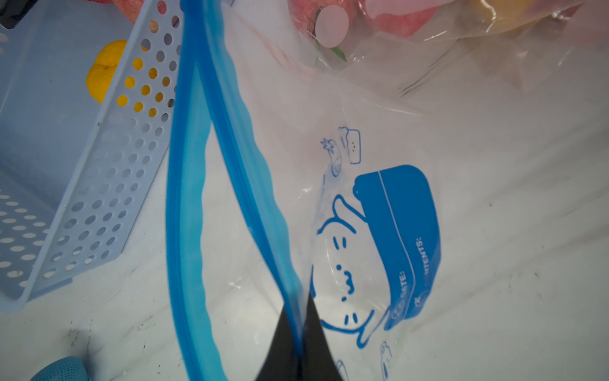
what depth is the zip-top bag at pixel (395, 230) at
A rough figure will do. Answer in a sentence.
The camera sees the zip-top bag at pixel (395, 230) at a depth of 196 millimetres.
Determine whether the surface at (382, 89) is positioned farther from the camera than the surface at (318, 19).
yes
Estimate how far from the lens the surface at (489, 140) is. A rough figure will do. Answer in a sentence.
The surface at (489, 140) sits 185 millimetres from the camera.
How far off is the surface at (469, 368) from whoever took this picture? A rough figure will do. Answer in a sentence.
The surface at (469, 368) lies at roughly 187 millimetres from the camera.
